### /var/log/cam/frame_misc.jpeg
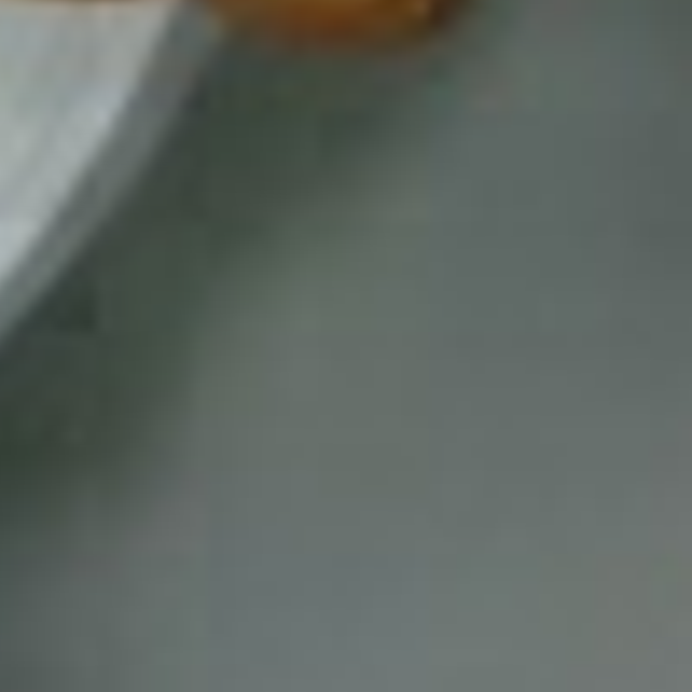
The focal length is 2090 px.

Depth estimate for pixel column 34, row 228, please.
It's 21.6 cm away.
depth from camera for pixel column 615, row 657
Roughly 33.4 cm from the viewpoint.
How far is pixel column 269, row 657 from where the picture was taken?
Approximately 34.4 cm.
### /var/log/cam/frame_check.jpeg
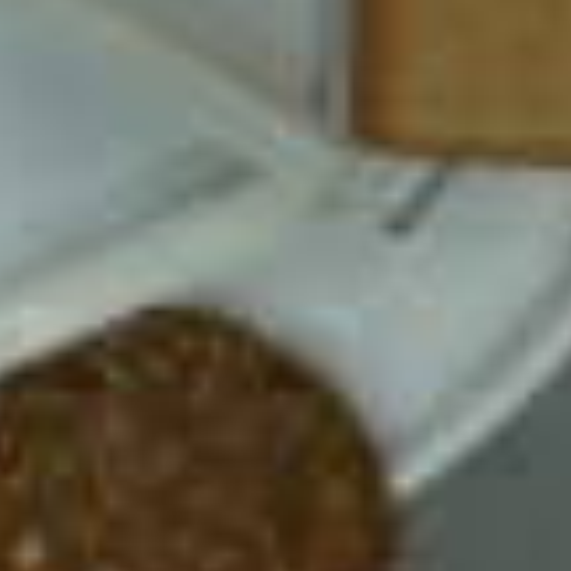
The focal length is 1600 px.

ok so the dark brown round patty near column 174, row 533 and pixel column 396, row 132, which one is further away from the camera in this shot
Farther: the dark brown round patty near column 174, row 533
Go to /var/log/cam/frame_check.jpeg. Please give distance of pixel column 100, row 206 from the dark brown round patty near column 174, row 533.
It's about 5.5 cm.
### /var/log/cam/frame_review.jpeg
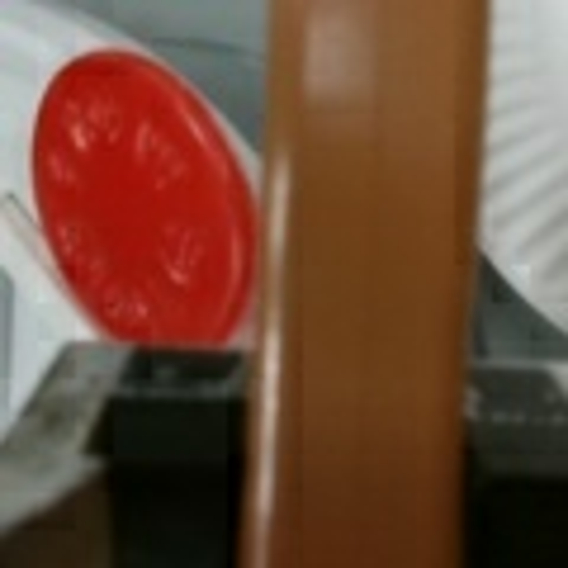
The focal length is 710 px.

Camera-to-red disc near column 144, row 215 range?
It's roughly 14.5 cm from the lens.
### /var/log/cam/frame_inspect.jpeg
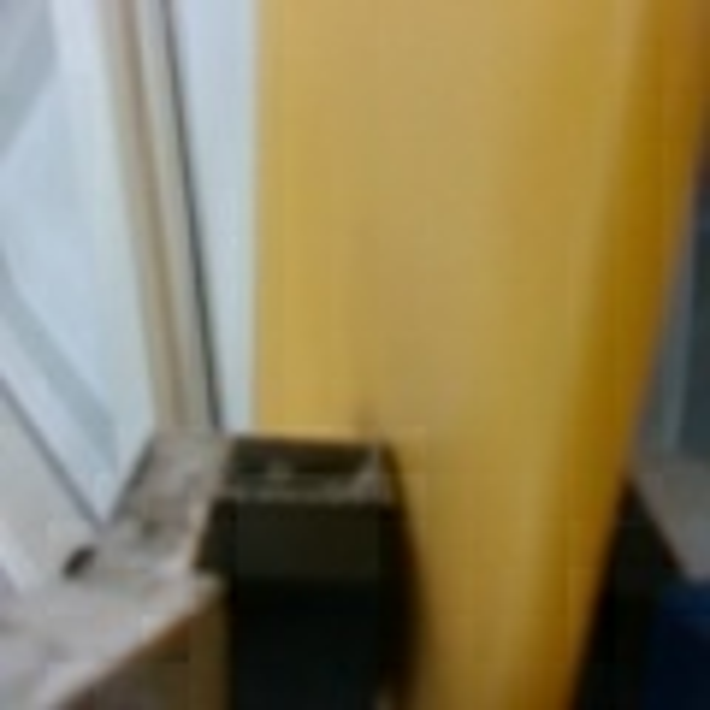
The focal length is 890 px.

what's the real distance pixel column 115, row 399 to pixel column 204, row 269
1.9 cm
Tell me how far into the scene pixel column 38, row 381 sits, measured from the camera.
Roughly 13.3 cm from the viewpoint.
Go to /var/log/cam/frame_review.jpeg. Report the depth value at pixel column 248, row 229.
It's roughly 13.1 cm from the lens.
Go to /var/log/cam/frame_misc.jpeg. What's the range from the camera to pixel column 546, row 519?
32.8 cm from the camera.
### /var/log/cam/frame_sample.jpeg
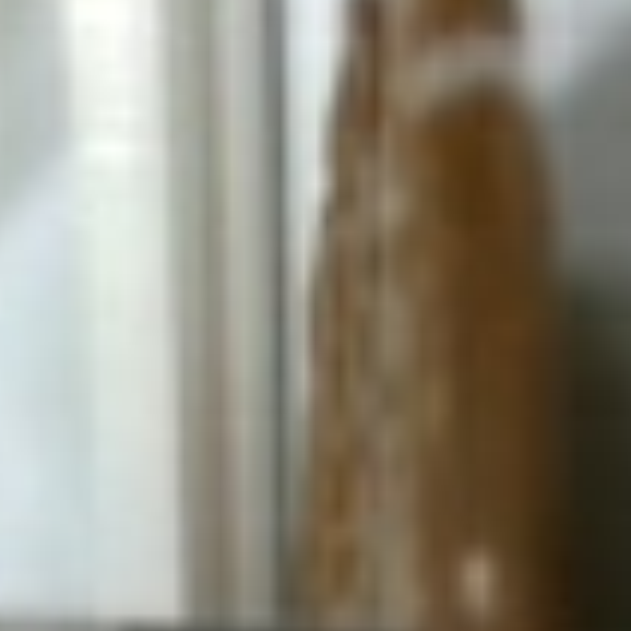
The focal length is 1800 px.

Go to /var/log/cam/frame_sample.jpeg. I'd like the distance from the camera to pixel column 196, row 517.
Pixel column 196, row 517 sits about 10.8 cm away.
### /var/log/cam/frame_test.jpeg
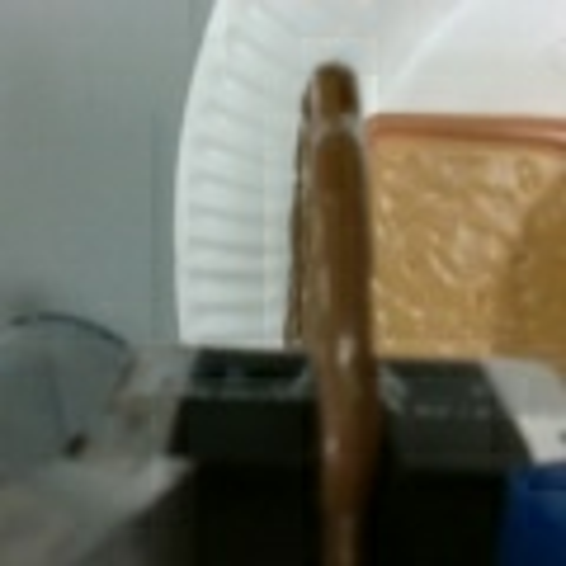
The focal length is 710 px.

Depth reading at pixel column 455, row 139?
13.6 cm from the camera.
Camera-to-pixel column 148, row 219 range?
Roughly 23.8 cm from the viewpoint.
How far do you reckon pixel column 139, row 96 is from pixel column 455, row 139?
About 12.9 cm.
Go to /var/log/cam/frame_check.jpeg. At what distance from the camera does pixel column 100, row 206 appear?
About 24.0 cm from the camera.
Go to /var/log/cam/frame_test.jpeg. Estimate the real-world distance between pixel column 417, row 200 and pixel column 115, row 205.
It comes to 13.7 cm.
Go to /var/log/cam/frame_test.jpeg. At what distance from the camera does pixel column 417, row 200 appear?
Looks like 14.3 cm.
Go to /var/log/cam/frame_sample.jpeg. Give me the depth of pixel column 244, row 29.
I'd say 10.5 cm.
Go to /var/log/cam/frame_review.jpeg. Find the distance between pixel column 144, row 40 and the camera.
About 26.0 cm from the camera.
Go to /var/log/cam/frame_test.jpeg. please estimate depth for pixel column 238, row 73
17.2 cm.
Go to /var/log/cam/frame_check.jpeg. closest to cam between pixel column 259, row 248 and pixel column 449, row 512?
Looks like pixel column 259, row 248.
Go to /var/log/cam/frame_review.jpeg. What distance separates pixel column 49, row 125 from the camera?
It's about 15.2 cm away.
